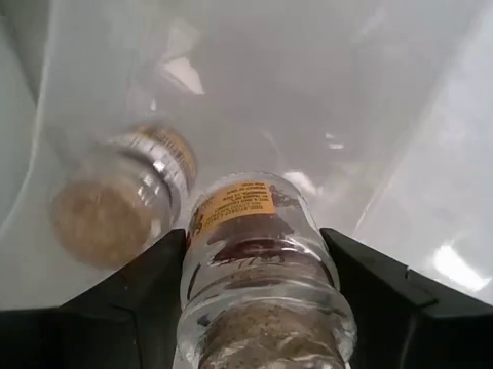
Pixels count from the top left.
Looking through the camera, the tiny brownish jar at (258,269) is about 7.3 cm away.
